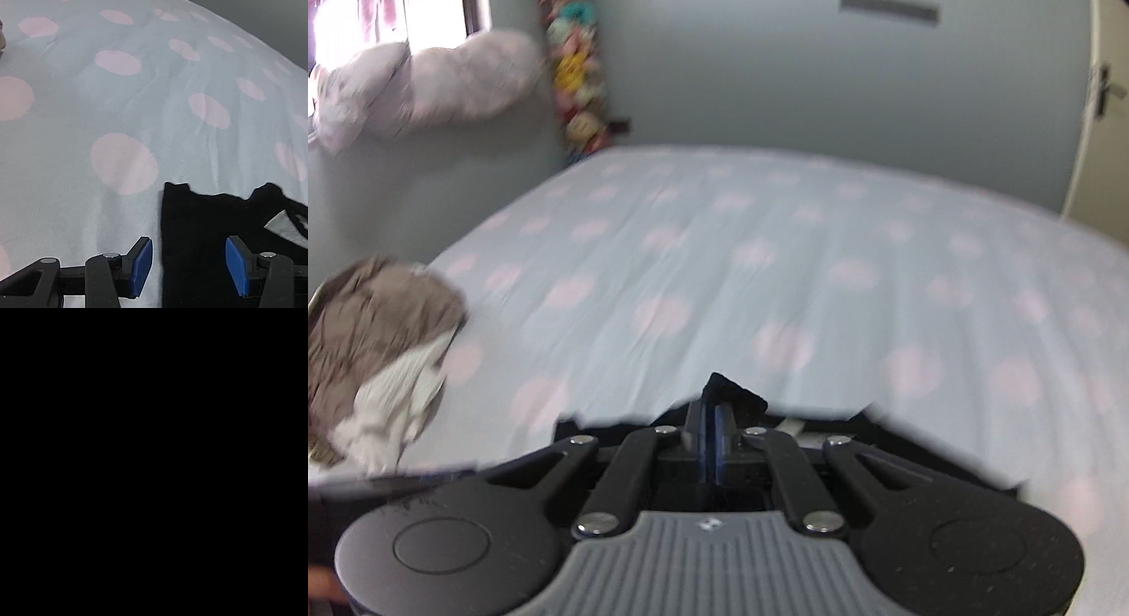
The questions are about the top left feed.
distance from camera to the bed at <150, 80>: 15.9 inches
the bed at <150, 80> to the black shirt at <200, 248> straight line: 10.2 inches
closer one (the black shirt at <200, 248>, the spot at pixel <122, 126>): the black shirt at <200, 248>
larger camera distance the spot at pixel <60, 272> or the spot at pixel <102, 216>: the spot at pixel <102, 216>
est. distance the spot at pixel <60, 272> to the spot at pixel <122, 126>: 9.2 inches
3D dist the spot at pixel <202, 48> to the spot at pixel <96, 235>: 19.1 inches
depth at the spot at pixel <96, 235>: 8.6 inches
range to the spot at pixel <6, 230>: 7.5 inches
